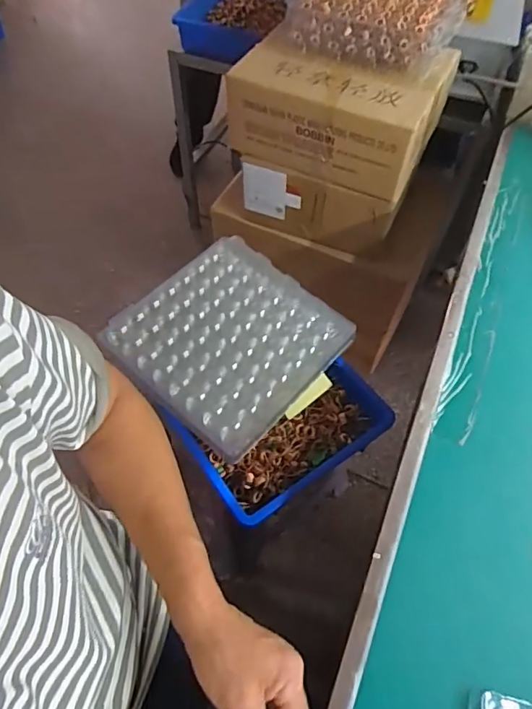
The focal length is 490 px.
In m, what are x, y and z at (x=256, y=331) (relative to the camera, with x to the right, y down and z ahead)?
(-0.014, -0.036, 0.752)

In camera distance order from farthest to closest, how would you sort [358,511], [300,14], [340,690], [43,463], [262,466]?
[358,511], [300,14], [262,466], [340,690], [43,463]

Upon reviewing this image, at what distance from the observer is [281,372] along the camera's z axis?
0.720m

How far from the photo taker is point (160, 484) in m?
0.438

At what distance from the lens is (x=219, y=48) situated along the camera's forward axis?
3.857 ft

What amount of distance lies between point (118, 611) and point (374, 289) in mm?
854

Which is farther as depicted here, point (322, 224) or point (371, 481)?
point (371, 481)

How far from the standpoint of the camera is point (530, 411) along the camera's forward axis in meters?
0.570

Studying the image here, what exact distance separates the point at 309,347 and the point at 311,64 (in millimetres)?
558

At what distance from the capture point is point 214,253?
822 millimetres

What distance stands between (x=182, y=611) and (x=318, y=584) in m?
0.784

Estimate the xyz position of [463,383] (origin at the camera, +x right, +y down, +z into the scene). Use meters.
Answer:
(0.241, 0.036, 0.596)

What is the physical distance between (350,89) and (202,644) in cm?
87.6

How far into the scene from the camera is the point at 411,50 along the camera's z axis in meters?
0.884

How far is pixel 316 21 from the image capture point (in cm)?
91.3

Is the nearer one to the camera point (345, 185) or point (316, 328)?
point (316, 328)

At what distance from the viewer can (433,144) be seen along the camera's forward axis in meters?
1.311

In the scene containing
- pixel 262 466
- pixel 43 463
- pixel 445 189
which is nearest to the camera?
pixel 43 463

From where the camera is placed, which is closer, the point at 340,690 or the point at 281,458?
the point at 340,690

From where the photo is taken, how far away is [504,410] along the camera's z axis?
571 millimetres

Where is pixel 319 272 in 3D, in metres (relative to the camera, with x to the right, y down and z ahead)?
(0.124, -0.189, 1.126)

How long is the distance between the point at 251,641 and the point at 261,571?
0.794 meters

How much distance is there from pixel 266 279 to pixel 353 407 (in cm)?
25.3
